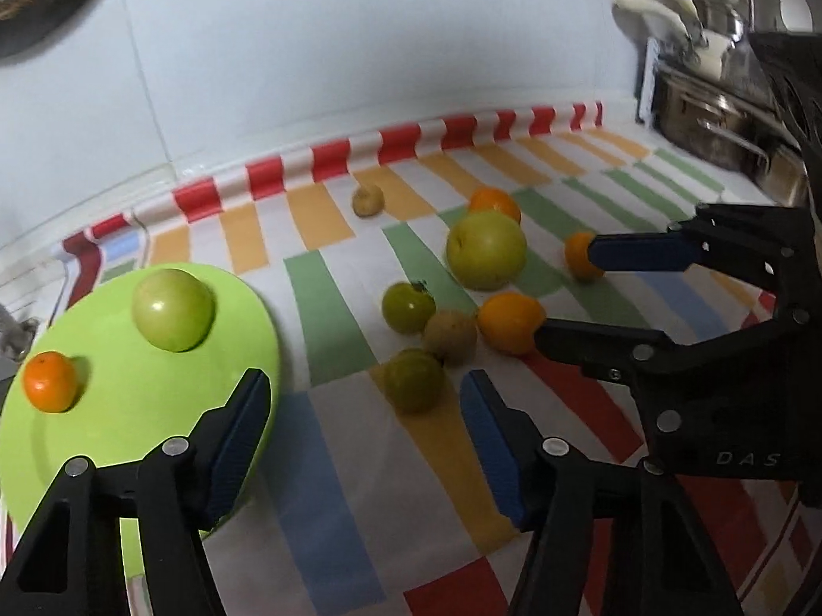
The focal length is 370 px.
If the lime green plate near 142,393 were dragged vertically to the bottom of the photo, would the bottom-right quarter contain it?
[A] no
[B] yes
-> A
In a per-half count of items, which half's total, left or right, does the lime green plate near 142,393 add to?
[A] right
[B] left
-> B
